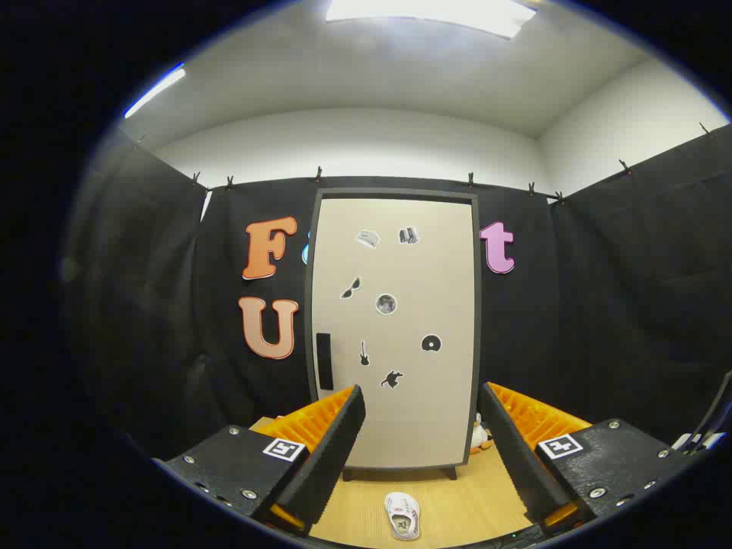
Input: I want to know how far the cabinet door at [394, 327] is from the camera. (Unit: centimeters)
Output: 48.6
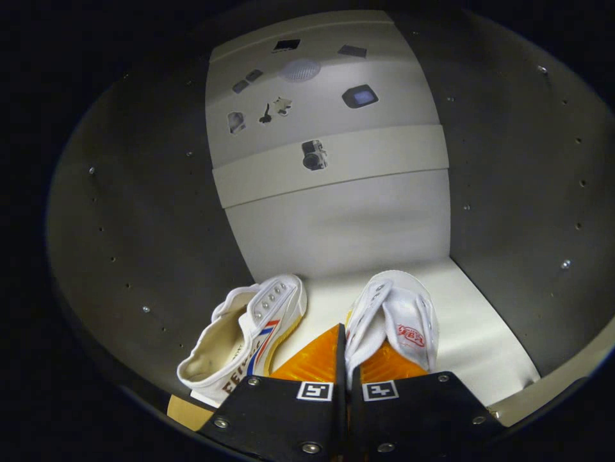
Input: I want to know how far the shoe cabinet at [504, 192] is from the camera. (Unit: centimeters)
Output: 11.7
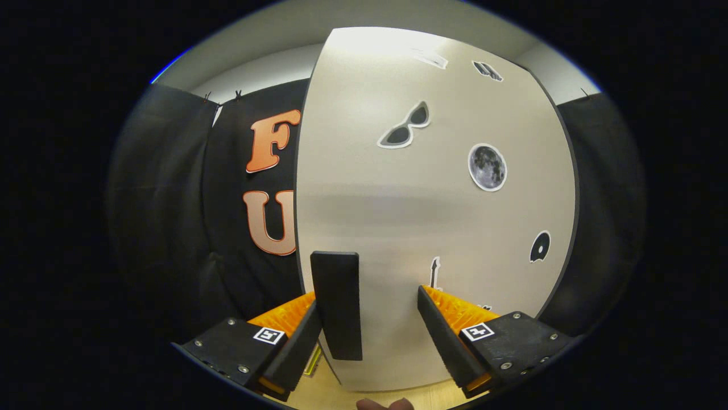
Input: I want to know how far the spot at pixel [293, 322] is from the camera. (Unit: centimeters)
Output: 8.8
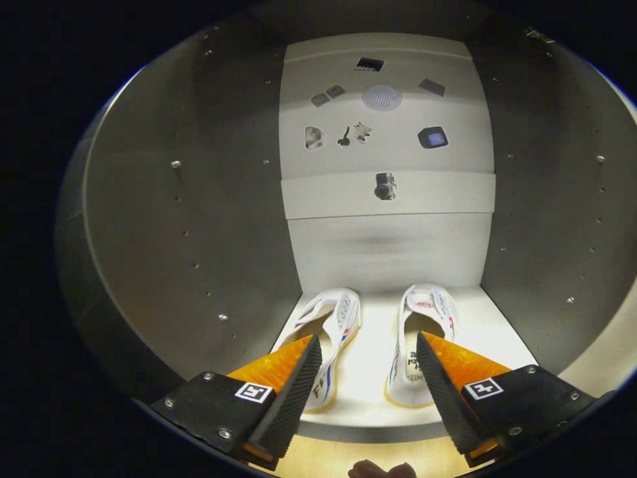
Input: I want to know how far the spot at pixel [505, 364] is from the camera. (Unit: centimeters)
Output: 13.4
